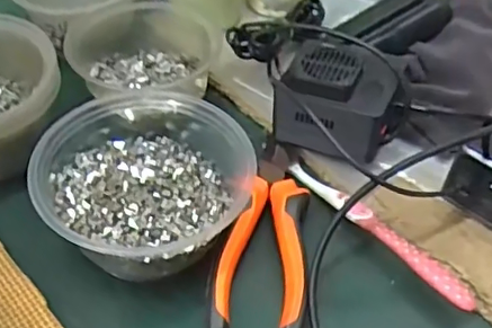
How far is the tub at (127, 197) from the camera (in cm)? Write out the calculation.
Edges: (26, 174), (255, 174)
Physical span ~ 15.2 cm
Span in pixels = 255 - 26 = 229 px
Focal length ~ 630 px
Depth = focal length * physical span / span in pixels = 630 * 15.2 / 229 = 41.8 cm
